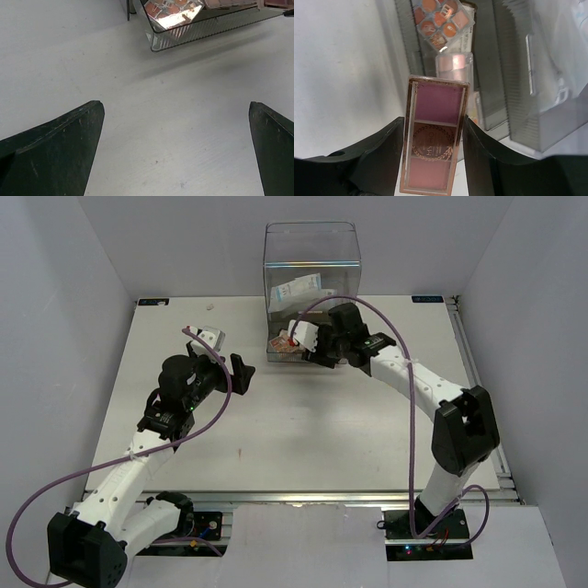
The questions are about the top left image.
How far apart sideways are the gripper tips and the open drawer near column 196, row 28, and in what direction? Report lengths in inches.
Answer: About 0.8 in right.
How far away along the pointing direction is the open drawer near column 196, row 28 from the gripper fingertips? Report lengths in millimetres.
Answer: About 199 mm.
